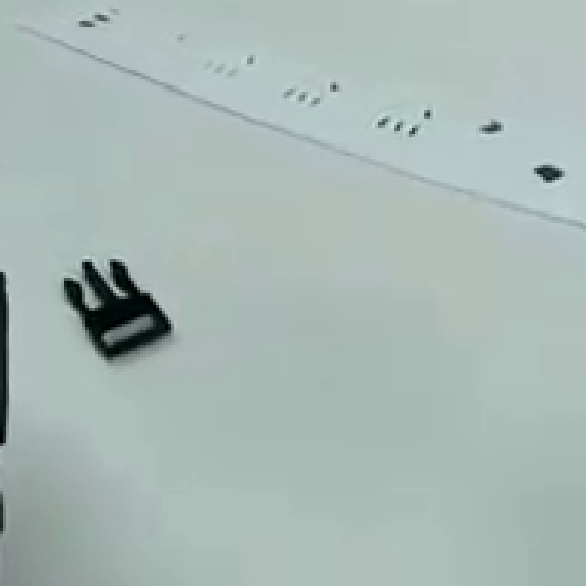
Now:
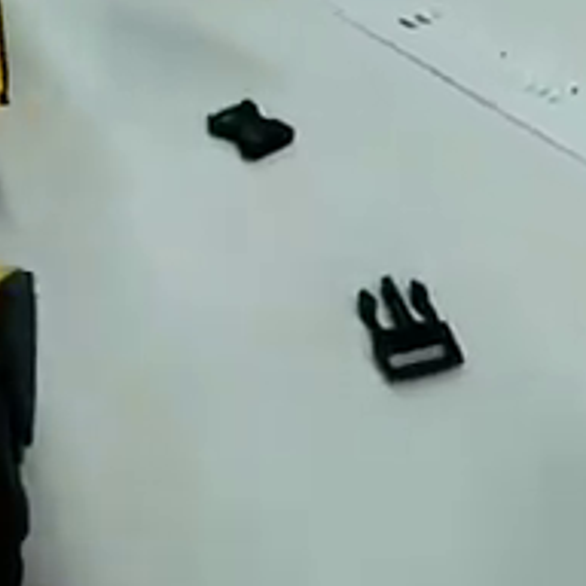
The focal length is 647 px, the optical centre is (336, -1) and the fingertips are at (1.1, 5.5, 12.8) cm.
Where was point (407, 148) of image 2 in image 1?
[94, 140]
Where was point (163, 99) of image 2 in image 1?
out of view
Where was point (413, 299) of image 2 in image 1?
[115, 278]
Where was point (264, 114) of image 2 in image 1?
out of view
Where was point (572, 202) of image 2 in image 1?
[260, 165]
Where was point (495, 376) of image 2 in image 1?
[205, 339]
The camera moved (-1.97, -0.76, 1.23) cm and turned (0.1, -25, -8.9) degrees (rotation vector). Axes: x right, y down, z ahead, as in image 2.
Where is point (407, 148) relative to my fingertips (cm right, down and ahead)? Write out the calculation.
In image 1: (94, 140)
Lens distortion: too large to triangulate
Depth ~ 22.5 cm
Right of the camera = (x - centre x) * depth / focal length = (407 - 336) * 22.5 / 647 = 2.5 cm
Down from the camera = (y - centre y) * depth / focal length = (148 - (-1)) * 22.5 / 647 = 5.2 cm
Offset = (right, down, depth) - fingertips = (2.5, 5.2, 22.5) - (1.1, 5.5, 12.8) = (1.4, -0.3, 9.7) cm
Between the fingers? no
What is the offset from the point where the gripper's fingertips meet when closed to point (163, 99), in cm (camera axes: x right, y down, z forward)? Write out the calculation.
In image 1: out of view, so can't triangulate
Depth ~ 24.9 cm
Right of the camera ~ -6.9 cm
Down from the camera ~ 4.0 cm
Offset = (right, down, depth) - fingertips = (-6.9, 4.0, 24.9) - (1.1, 5.5, 12.8) = (-8.0, -1.5, 12.1) cm
Between the fingers? no
